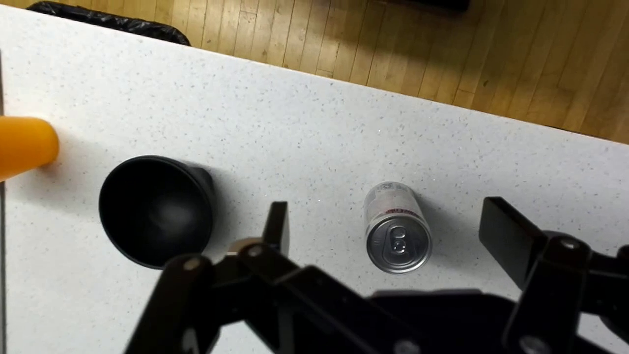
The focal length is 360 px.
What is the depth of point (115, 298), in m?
0.471
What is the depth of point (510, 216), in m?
0.138
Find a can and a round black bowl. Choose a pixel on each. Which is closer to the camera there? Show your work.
Can: pixel (398, 230), depth ≈ 29.8 cm
Round black bowl: pixel (156, 199), depth ≈ 41.0 cm
Depths: 29.8 < 41.0
Answer: can
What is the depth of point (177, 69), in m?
0.392
